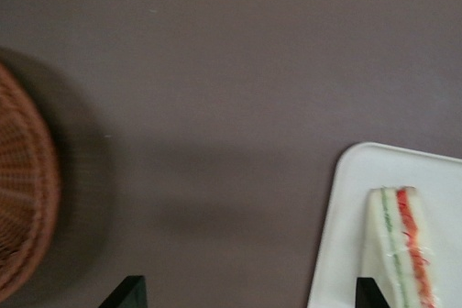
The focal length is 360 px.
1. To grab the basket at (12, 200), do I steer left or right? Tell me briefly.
My answer: left.
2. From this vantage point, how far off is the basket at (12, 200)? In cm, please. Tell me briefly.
Its depth is about 37.9 cm.
